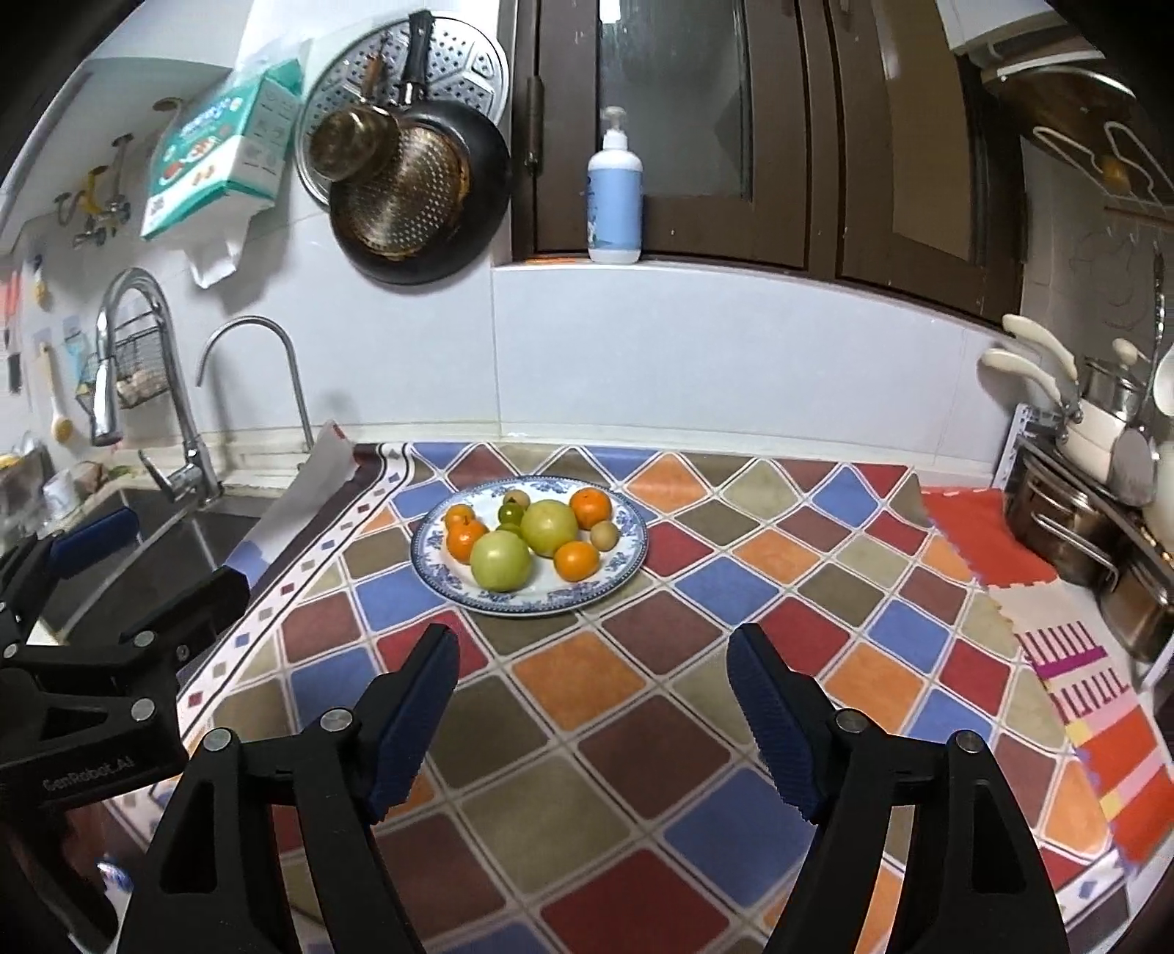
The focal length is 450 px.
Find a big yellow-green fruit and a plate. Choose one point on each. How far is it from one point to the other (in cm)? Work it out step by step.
Big yellow-green fruit: at (548, 525), depth ≈ 38.2 cm
Plate: at (548, 594), depth ≈ 34.9 cm
Difference in the image plane ≈ 5.3 cm
Depth difference = 38.2 − 34.9 = 3.3 cm
Straight-line distance = √(difference in the image plane² + depth difference²) = √(5.3² + 3.3²) = 6.2 cm
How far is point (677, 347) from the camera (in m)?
0.472
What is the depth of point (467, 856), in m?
0.176
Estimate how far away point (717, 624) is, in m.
0.332
